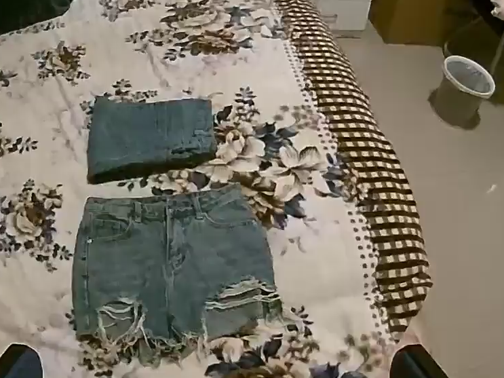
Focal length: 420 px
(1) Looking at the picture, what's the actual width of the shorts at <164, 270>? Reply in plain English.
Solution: The shorts at <164, 270> has a width of 41.2 cm.
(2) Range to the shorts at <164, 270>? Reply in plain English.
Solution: The range from the camera to the shorts at <164, 270> is 83.5 cm.
